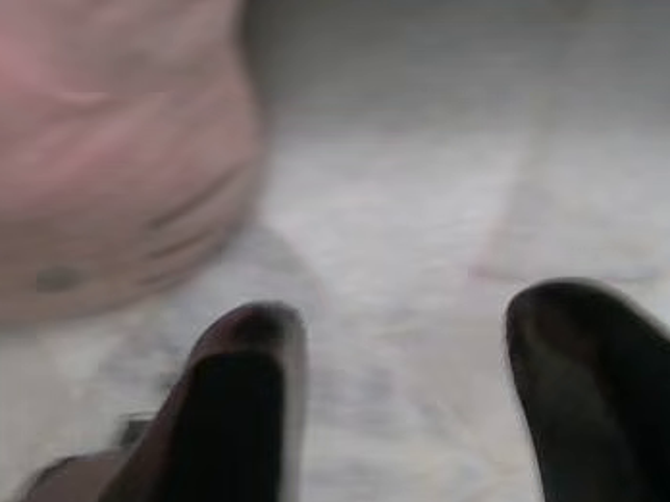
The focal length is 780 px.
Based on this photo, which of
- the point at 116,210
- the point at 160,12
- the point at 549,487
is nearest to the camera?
the point at 549,487

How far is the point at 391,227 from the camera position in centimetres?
63.2

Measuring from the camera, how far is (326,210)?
629mm

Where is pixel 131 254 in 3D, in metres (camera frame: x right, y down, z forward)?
(-0.132, 0.002, 0.499)

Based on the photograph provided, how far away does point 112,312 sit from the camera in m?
0.612

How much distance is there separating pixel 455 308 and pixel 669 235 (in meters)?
0.184

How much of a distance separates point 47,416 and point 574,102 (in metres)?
0.498

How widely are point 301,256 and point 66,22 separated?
323 mm

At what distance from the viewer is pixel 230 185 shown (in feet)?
1.672

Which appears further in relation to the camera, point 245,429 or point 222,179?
point 222,179

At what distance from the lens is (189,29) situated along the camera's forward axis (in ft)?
1.225

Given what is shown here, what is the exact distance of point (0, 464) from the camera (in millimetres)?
603

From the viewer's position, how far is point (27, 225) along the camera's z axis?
409 mm

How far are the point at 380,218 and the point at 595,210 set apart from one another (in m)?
0.175

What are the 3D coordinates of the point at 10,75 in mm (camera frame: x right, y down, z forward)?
(-145, -78, 342)

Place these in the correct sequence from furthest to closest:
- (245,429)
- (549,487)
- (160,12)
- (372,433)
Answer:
(372,433), (160,12), (549,487), (245,429)

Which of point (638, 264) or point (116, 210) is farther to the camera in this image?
point (638, 264)

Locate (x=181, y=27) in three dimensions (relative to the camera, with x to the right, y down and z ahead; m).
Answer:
(-0.072, -0.105, 0.369)

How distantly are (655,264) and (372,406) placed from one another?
25.7cm

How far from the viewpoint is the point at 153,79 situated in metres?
0.383

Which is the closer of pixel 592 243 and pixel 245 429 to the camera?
pixel 245 429

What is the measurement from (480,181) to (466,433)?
0.204 m

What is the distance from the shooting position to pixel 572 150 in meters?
0.648
